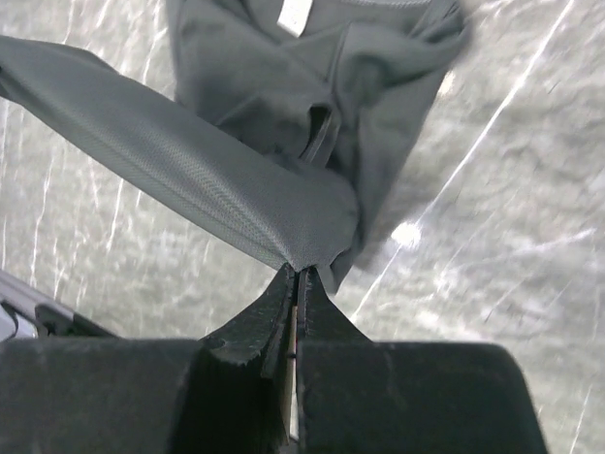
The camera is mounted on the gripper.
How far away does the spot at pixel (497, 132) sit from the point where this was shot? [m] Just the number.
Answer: 0.230
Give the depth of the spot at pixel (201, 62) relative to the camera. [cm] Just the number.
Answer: 30.2
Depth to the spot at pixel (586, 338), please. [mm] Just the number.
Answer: 231
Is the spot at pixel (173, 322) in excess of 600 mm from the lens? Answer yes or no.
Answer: No
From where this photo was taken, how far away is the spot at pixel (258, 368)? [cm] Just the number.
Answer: 5.0
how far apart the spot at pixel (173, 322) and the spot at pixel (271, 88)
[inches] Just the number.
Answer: 11.2
